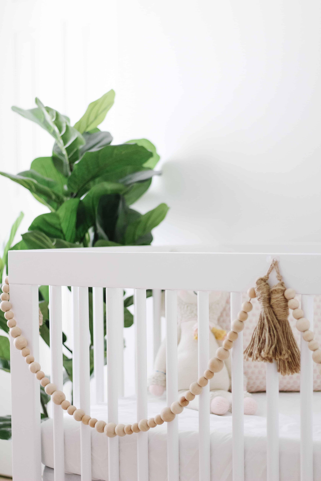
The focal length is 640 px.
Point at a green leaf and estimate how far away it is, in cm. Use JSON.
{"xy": [105, 165], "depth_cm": 171.6}
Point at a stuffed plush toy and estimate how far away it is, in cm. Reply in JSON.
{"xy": [191, 356], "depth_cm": 154.3}
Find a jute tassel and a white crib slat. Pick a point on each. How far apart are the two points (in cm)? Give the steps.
Jute tassel: at (274, 327), depth ≈ 118.2 cm
White crib slat: at (76, 347), depth ≈ 139.3 cm
Offset in the image plane ≈ 39.8 cm
Depth offset = 139.3 − 118.2 = 21.1 cm
Straight-line distance = √(offset in the image plane² + depth offset²) = √(39.8² + 21.1²) = 45.0 cm
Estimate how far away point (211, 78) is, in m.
1.86
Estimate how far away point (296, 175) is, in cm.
176.7
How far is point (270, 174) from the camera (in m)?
1.80
